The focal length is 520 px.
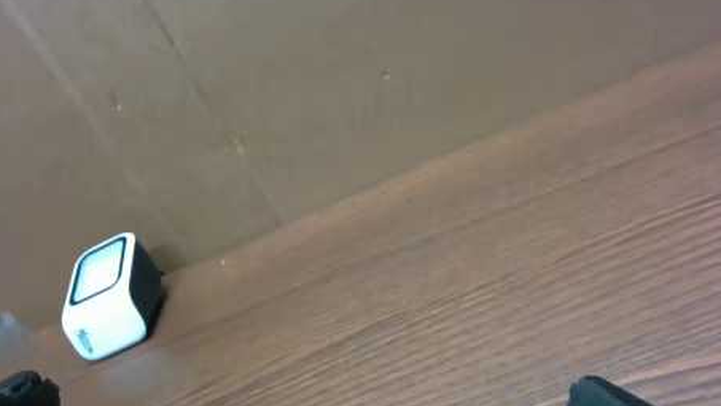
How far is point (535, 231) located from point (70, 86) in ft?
1.740

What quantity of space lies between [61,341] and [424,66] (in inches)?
23.06

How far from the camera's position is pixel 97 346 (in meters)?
0.549

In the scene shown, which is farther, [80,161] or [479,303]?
[80,161]

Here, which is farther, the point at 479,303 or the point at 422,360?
the point at 479,303

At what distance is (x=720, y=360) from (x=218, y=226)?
543 mm

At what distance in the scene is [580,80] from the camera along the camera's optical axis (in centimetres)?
59.2

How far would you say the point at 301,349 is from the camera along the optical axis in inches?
16.71

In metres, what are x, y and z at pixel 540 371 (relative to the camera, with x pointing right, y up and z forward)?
(0.105, -0.099, 0.310)

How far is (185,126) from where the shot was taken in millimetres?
608

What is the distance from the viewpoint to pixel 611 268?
0.356 metres

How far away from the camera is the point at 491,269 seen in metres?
0.410

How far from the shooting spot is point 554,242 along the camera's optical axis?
0.404 m

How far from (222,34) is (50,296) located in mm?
470

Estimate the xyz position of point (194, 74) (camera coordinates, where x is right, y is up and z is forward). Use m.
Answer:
(-0.190, 0.148, 0.580)

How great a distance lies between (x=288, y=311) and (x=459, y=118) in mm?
298

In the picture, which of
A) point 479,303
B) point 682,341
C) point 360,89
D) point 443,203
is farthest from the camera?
point 360,89

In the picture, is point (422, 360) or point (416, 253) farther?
point (416, 253)

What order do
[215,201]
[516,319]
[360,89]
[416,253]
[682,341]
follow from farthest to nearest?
[215,201], [360,89], [416,253], [516,319], [682,341]

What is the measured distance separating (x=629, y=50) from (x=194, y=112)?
0.489 meters

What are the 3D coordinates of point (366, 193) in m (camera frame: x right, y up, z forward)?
(0.007, 0.011, 0.633)

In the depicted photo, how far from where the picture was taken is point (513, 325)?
1.145 ft

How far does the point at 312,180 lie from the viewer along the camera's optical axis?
64.0 cm
